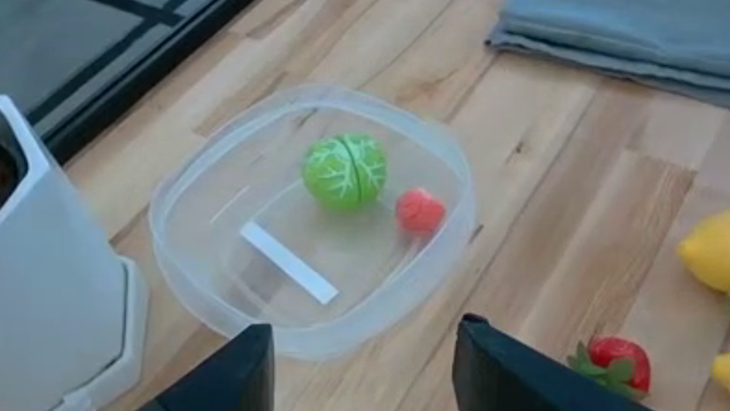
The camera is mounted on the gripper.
Input: How far off is the tupperware @ column 317, row 219 from whoever took this picture?
A. 39.1 cm B. 58.9 cm
Output: A
Input: need distance the tupperware @ column 317, row 219 to the point at column 449, row 134
A. 22.8 cm B. 11.6 cm
Output: B
Input: Depth reading at the point at column 465, row 121?
A. 44.1 cm B. 83.6 cm
Output: A
Input: What distance is the point at column 536, row 110 from the camera at?
A. 15.6 cm B. 44.1 cm C. 26.3 cm
Output: B
Input: Is the point at column 88, row 139 more remote from the camera than the point at column 595, row 308?
A. Yes B. No
Output: A
Input: Which is the far one, the point at column 580, row 310 or the point at column 449, row 134?
A. the point at column 580, row 310 B. the point at column 449, row 134
Output: B
Input: Guess how far the point at column 378, row 184 is from the lens.
A. 22.5 cm B. 37.0 cm C. 13.7 cm
Output: B
Input: Report the point-to-point distance between the point at column 580, row 310 and the point at column 465, row 121.
A. 34.6 cm B. 7.7 cm C. 16.4 cm
Output: C
